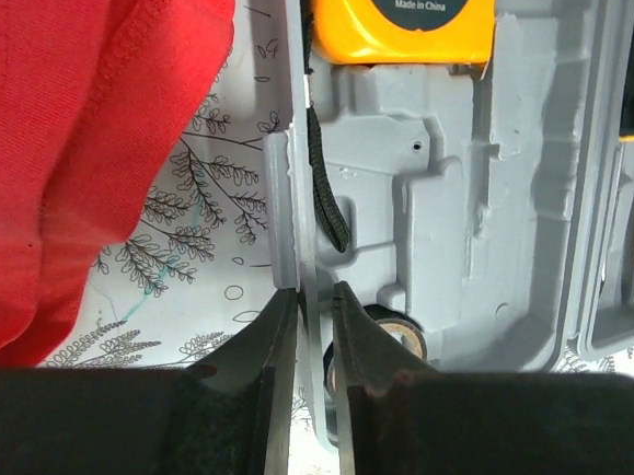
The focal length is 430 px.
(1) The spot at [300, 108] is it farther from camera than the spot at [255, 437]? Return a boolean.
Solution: True
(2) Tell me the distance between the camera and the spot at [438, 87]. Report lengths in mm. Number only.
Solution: 137
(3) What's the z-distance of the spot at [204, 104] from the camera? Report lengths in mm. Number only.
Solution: 130
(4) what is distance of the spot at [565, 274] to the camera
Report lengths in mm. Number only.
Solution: 183
